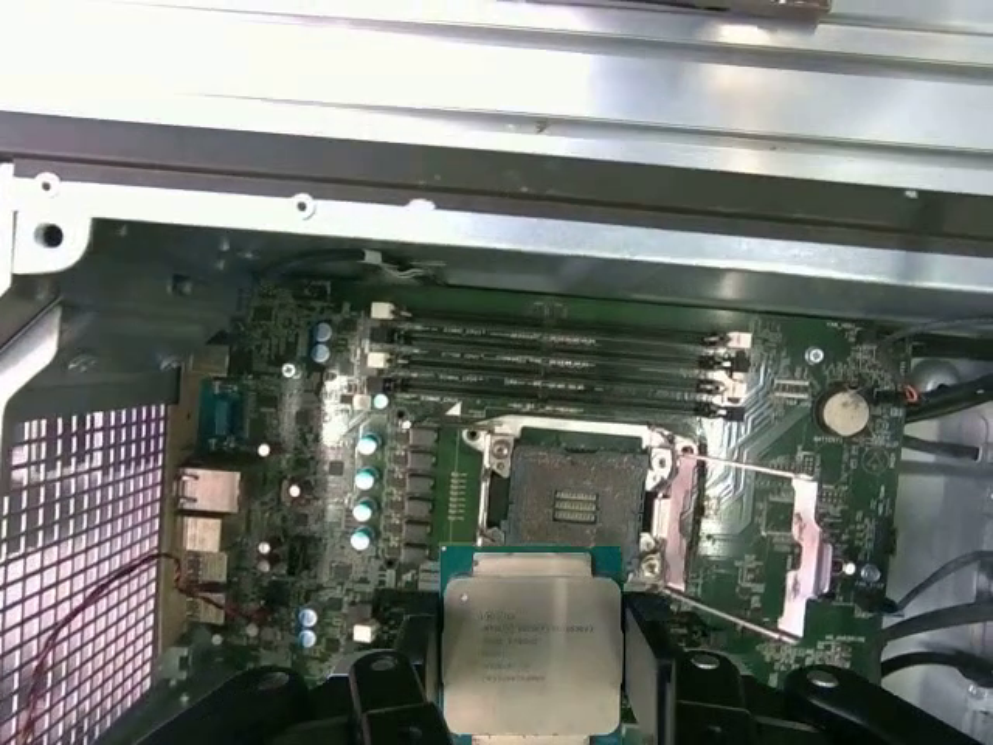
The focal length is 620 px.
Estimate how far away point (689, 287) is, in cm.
23.1
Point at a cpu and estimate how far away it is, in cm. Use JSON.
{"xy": [532, 637], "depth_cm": 14.7}
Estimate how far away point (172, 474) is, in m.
0.240
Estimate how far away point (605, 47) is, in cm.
28.9
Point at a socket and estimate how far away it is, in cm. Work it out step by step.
Position in the image: (571, 497)
Endpoints: (509, 489), (643, 507)
Size in the image = sqrt((643 - 509)^2 + (507 - 489)^2) = 135 px
Actual size ≈ 5.9 cm
Distance = focal length * actual size / size in the image = 620 * 5.9 / 135 = 27.1 cm
